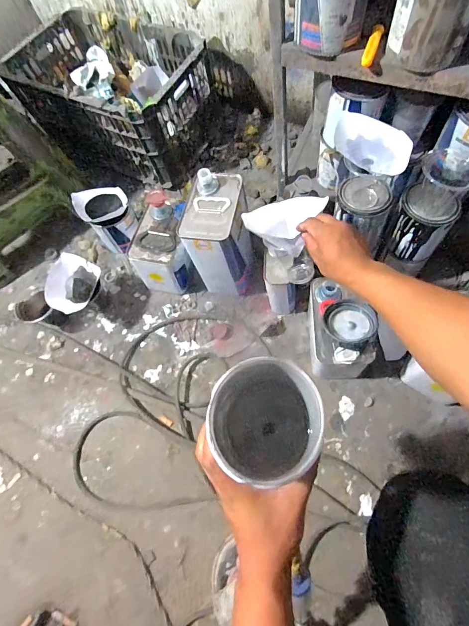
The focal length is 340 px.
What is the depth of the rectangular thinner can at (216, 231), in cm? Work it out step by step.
Opposite edges: (206, 168), (222, 295)
Physical size ≈ 28.8 cm
Apparent size = √((222 - 206)² + (295 - 168)²) = 128 px
Depth = focal length × physical size / apparent size = 340 × 28.8 / 128 = 76.5 cm
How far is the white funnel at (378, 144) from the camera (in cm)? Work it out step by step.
Opposite edges: (335, 130), (409, 161)
Physical size ≈ 13.5 cm
Apparent size = √((409 - 335)² + (161 - 130)²) = 80 px
Depth = focal length × physical size / apparent size = 340 × 13.5 / 80 = 57.4 cm
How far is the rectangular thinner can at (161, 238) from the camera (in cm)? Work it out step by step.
Opposite edges: (163, 190), (153, 291)
Physical size ≈ 24.3 cm
Apparent size = √((163 - 153)² + (291 - 190)²) = 101 px
Depth = focal length × physical size / apparent size = 340 × 24.3 / 101 = 81.8 cm
